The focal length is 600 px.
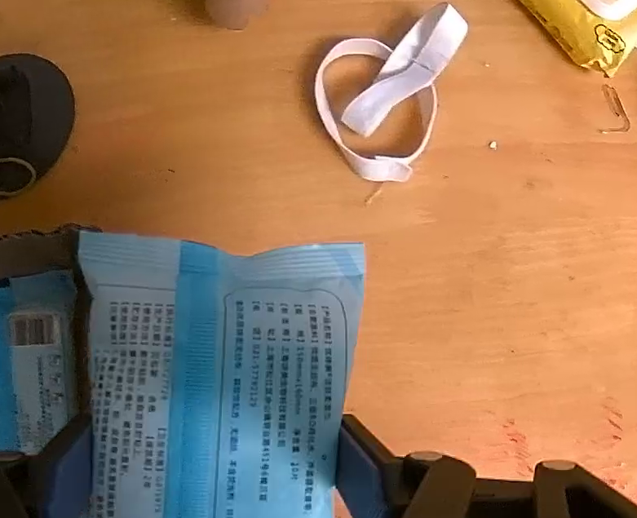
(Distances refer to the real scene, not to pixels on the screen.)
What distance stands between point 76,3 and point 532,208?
27.1 cm

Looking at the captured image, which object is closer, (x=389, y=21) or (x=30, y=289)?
(x=30, y=289)

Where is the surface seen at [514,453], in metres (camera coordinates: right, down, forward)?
(0.095, 0.089, 0.267)

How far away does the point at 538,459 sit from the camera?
0.268m

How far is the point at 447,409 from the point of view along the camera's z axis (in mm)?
270

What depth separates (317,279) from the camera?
12.7cm

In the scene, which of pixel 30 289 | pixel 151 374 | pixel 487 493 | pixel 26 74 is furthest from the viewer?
pixel 26 74

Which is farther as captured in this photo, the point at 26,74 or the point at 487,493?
the point at 26,74

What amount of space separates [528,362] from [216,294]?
200 millimetres

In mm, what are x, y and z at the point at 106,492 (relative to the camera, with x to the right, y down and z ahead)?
(-41, 46, 109)

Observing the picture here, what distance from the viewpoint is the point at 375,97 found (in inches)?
10.98

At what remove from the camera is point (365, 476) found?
105 mm

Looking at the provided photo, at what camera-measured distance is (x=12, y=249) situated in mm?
226

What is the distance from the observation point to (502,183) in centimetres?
29.6

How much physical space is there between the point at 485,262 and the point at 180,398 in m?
0.203

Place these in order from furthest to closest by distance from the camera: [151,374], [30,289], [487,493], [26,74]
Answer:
[26,74] → [30,289] → [151,374] → [487,493]

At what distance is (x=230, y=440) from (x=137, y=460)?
0.74 inches

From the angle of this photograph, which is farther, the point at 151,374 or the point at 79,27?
the point at 79,27

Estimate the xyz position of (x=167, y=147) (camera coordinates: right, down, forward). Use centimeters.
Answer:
(-7.3, -5.6, 29.1)

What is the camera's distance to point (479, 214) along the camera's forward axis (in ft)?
0.956

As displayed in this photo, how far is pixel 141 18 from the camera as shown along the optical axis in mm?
308

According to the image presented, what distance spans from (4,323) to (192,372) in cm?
16.5

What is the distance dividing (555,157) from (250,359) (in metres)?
0.239
